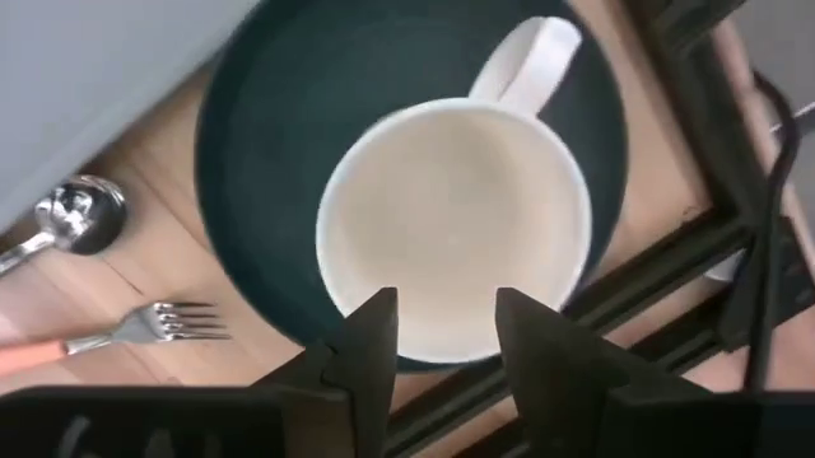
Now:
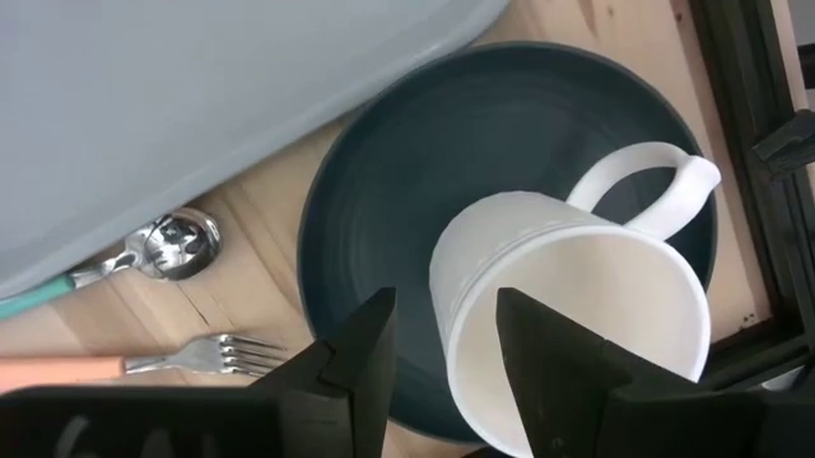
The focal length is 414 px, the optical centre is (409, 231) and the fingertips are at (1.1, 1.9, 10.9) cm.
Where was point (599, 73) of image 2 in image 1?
out of view
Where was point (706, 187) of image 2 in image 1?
[567, 47]
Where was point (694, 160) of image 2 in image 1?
[551, 22]
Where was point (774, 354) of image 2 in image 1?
[713, 240]
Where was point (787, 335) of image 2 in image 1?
[723, 220]
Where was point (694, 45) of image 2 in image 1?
out of view
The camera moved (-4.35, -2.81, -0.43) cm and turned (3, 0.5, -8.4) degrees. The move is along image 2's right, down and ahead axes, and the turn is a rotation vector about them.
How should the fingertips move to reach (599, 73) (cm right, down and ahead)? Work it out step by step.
Match in image 1: out of view, so can't triangulate
Estimated depth: about 18.3 cm
Right of the camera: about 8.5 cm
Down from the camera: about -7.1 cm
From the fingertips = (right, down, depth) - fingertips = (8.5, -7.1, 18.3) - (1.1, 1.9, 10.9) = (7.4, -9.0, 7.4) cm
Is that point where the fingertips would close? no
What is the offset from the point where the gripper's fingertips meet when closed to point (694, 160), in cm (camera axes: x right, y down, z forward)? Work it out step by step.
Match in image 1: (551, 22)
Lens distortion: small
Without the rotation = (551, 22) rotated by (-3, -0.5, 8.4) degrees = (570, 71)
Disparity in x = 570 - 694 = -124 px
Pixels from centre = 570 - 409 = 161 px
Depth = (focal length * move right - pixels from centre * move ahead) / disparity = (414 * (-4.35) - 161 * (-0.43)) / (-124) = (-1800.9 - (-69.23)) / (-124) = -1731.67 / (-124) = 14.0 cm
Right of the camera: about 9.8 cm
Down from the camera: about -2.4 cm
From the fingertips = (right, down, depth) - fingertips = (9.8, -2.4, 14.0) - (1.1, 1.9, 10.9) = (8.7, -4.3, 3.1) cm
Is that point where the fingertips would close? no
